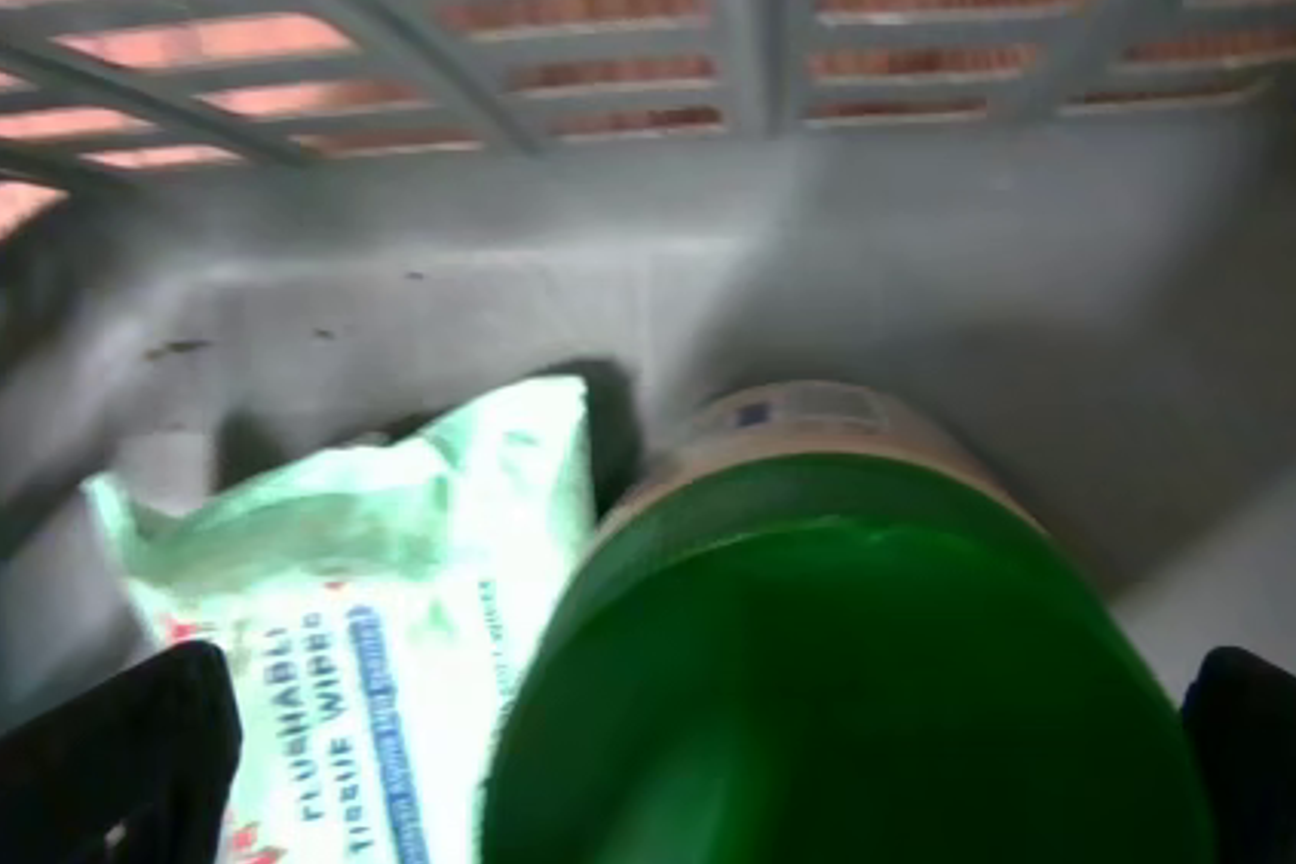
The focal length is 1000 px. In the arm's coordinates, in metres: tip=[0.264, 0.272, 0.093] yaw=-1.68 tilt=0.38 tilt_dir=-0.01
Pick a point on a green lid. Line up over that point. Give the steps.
Green lid: pixel (847, 712)
Spot straight below the gripper: (689, 702)
Error right in the picture ≈ 0.013 m
Error up in the picture ≈ 0.008 m
Picture right, in the arm's axes = (cos(yaw), sin(yaw)) = (cos(-1.68), sin(-1.68)) = (-0.109, -0.994)
Picture up, in the arm's axes = (-sin(yaw), cos(yaw)) = (0.994, -0.109)
Move = error right * picture right + error up * picture up = 0.013 * (-0.109, -0.994) + 0.008 * (0.994, -0.109) = (0.007, -0.014) m
Goal = tip + move = (0.264, 0.272) + (0.007, -0.014) = (0.271, 0.258) m
Distance to move = sqrt(0.007^2 + (-0.014)^2) = 0.016 m
Lined up before the move (within 0.02 m)? 0.016 < 0.02, so yes
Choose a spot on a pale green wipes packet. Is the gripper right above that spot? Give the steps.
Pale green wipes packet: pixel (369, 568)
Spot straight below the gripper: (689, 702)
Error right in the picture ≈ -0.049 m
Error up in the picture ≈ -0.002 m
Picture right, in the arm's axes = (cos(yaw), sin(yaw)) = (cos(-1.68), sin(-1.68)) = (-0.109, -0.994)
Picture up, in the arm's axes = (-sin(yaw), cos(yaw)) = (0.994, -0.109)
Move = error right * picture right + error up * picture up = -0.049 * (-0.109, -0.994) + (-0.002) * (0.994, -0.109) = (0.003, 0.049) m
Goal = tip + move = (0.264, 0.272) + (0.003, 0.049) = (0.267, 0.321) m
Distance to move = sqrt(0.003^2 + 0.049^2) = 0.049 m
Lined up (within 0.02 m)? 0.049 >= 0.02, so no
